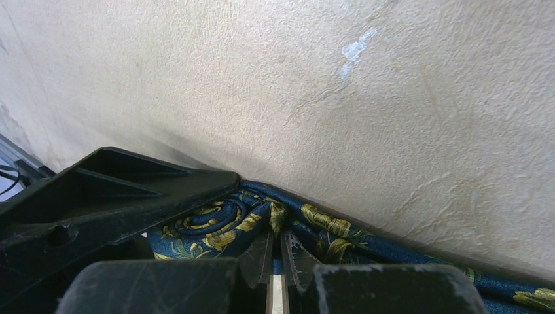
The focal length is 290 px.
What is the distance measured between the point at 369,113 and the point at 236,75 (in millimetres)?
61

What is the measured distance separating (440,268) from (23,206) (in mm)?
153

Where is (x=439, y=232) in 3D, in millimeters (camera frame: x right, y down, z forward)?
(60, 27, 108)

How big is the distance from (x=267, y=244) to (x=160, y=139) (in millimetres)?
118

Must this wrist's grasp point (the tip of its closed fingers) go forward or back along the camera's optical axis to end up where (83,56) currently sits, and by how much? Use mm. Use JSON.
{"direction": "forward", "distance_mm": 44}

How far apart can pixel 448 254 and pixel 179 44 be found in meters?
0.150

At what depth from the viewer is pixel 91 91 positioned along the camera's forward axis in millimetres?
209

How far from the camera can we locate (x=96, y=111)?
221 mm

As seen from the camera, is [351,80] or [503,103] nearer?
[503,103]

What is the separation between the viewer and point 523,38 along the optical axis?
6.9 cm

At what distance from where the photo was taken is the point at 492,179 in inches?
3.50

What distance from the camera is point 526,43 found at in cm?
6.9

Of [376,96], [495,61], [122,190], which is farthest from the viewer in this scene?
[122,190]

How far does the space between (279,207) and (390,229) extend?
0.053 meters

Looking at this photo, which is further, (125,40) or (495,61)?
(125,40)

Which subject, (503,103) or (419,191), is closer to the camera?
(503,103)

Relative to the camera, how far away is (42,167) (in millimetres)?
401

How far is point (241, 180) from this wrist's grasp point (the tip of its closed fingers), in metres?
0.035

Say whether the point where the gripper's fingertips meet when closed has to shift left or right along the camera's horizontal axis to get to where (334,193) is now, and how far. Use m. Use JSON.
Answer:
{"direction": "right", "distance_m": 0.026}

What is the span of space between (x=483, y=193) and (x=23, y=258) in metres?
0.163

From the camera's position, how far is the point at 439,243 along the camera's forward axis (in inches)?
4.34

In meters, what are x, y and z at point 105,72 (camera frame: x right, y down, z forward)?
(-0.116, -0.058, 0.185)

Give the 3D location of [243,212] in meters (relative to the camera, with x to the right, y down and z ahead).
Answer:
(-0.020, 0.027, 0.150)

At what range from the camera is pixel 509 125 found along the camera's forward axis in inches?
3.13

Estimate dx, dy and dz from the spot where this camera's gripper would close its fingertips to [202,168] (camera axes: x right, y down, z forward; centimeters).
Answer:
(-4.8, -3.1, 3.1)

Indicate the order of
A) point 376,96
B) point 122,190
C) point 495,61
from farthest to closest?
point 122,190
point 376,96
point 495,61

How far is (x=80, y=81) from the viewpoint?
211 mm
